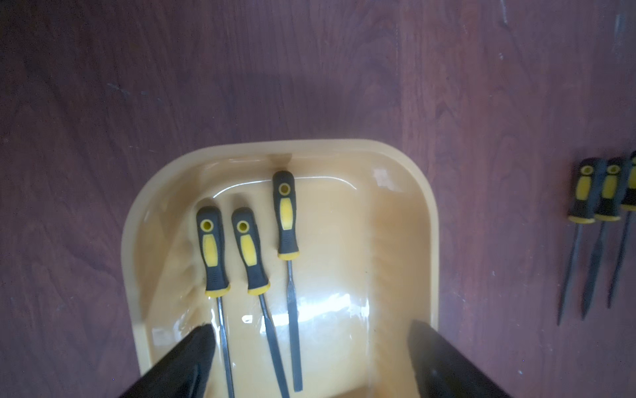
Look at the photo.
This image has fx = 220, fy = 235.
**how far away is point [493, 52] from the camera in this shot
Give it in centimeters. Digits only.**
20.4

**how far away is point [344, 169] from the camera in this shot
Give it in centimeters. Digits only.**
17.9

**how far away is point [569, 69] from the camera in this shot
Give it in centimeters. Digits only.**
22.3

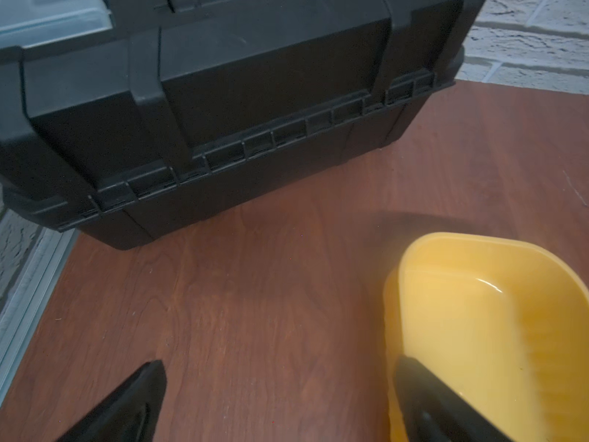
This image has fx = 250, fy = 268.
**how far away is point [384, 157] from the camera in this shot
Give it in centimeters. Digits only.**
35.9

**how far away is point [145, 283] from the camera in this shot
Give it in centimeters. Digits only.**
26.4

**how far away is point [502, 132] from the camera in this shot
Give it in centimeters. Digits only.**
39.7

